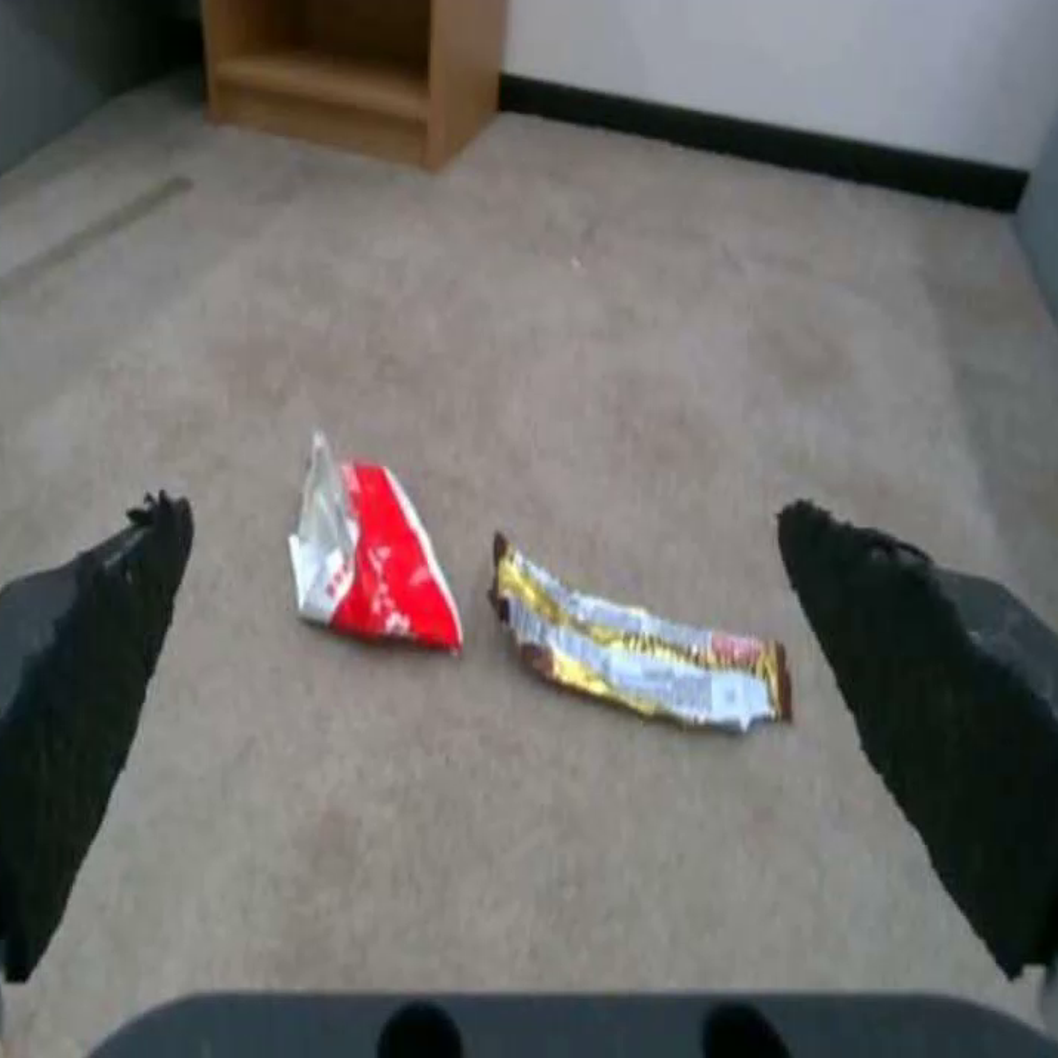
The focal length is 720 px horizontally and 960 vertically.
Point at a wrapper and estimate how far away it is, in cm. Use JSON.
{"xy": [637, 656], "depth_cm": 46.7}
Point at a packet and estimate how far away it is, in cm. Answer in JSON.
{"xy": [378, 563], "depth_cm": 48.1}
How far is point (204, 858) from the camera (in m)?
0.37
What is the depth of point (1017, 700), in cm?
7.7
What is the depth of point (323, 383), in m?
0.68
